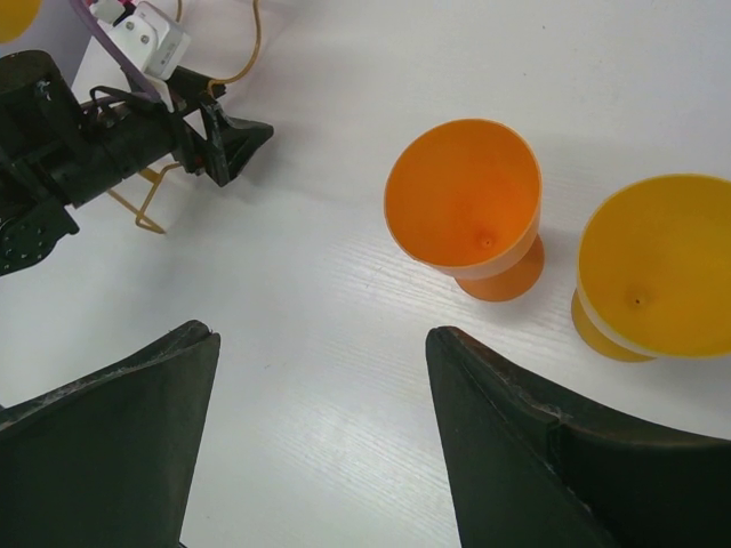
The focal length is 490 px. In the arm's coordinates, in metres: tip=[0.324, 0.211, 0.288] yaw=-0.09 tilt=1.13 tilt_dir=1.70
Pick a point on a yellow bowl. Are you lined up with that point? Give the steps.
Yellow bowl: at (690, 254)
Going straight down, the gripper lands at: (472, 360)
Gap right in the image ≈ 0.134 m
Gap up in the image ≈ 0.051 m
Image right, in the arm's axes = (cos(yaw), sin(yaw)) = (cos(-0.09), sin(-0.09)) = (0.996, -0.090)
Image up, in the arm's axes = (-sin(yaw), cos(yaw)) = (0.090, 0.996)
Move = gap right × image right + gap up × image up = 0.134 × (0.996, -0.090) + 0.051 × (0.090, 0.996) = (0.138, 0.039) m
Target = tip + move = (0.324, 0.211) + (0.138, 0.039) = (0.462, 0.250) m
Distance to move = √(0.138² + 0.039²) = 0.143 m
Lined up (within 0.02 m)? 0.143 ≥ 0.02, so no
